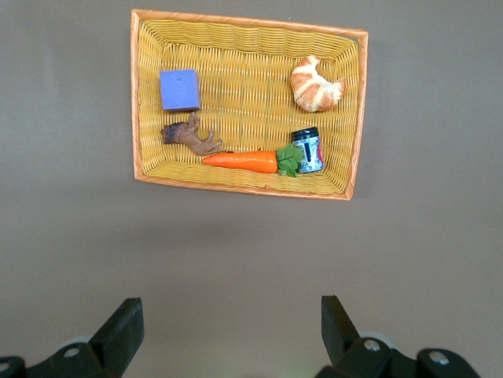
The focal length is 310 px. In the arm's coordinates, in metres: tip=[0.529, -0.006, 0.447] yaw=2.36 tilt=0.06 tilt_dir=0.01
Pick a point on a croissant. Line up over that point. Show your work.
Croissant: at (317, 94)
Where the gripper would land: (254, 189)
Offset right in the image ≈ 0.111 m
Offset up in the image ≈ 0.162 m
Image right, in the arm's axes = (cos(yaw), sin(yaw)) = (cos(2.36), sin(2.36)) = (-0.710, 0.704)
Image up, in the arm's axes = (-sin(yaw), cos(yaw)) = (-0.704, -0.710)
Move = offset right × image right + offset up × image up = 0.111 × (-0.710, 0.704) + 0.162 × (-0.704, -0.710) = (-0.193, -0.037) m
Goal = tip + move = (0.529, -0.006) + (-0.193, -0.037) = (0.336, -0.043) m
Length of the move = √((-0.193)² + (-0.037)²) = 0.197 m
Already lined up (within 0.02 m)? 0.197 ≥ 0.02, so no
